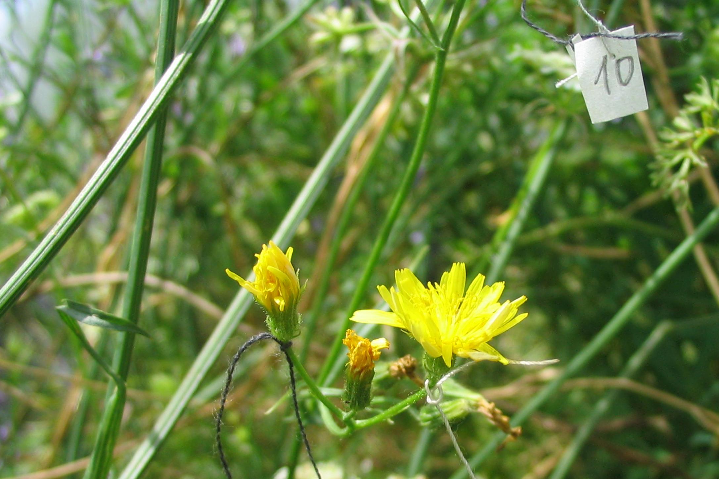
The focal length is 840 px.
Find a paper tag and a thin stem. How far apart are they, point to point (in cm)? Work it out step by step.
Paper tag: pixel (611, 76), depth ≈ 13.1 cm
Thin stem: pixel (242, 297), depth ≈ 15.4 cm
Gap across the image ≈ 7.1 cm
Depth gap = 15.4 - 13.1 = 2.3 cm
Straight-line distance = √(gap across the image² + depth gap²) = √(7.1² + 2.3²) = 7.5 cm
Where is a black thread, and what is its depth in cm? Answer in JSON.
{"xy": [220, 419], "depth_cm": 12.5}
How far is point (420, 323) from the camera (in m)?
0.118
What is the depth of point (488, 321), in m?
0.118
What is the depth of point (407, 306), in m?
0.118
